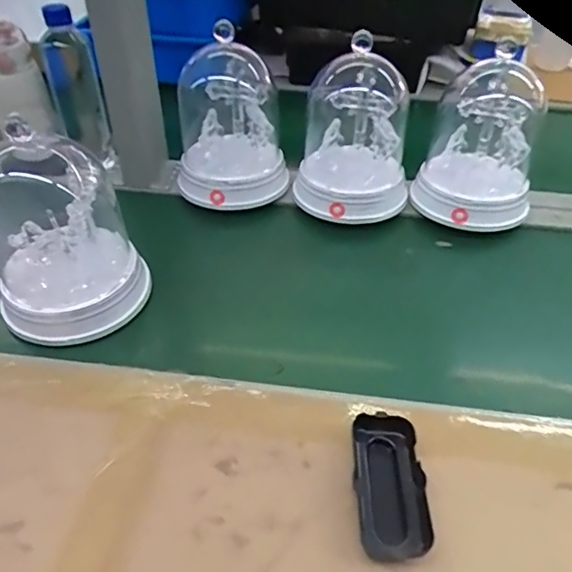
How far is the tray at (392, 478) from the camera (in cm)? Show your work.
Endpoints: (380, 412), (401, 561)
True span ≈ 11.6 cm
Apparent span = √((401 − 380)² + (561 − 412)²) = 150 px
Focal length ≈ 510 px
Depth = focal length × true span ÷ apparent span = 510 × 11.6 ÷ 150 = 39.4 cm
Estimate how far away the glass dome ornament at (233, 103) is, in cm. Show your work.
Endpoints: (226, 19), (226, 211)
True span ≈ 24.6 cm
Apparent span = 211 − 19 = 192 px
Depth = focal length × true span ÷ apparent span = 510 × 24.6 ÷ 192 = 65.3 cm
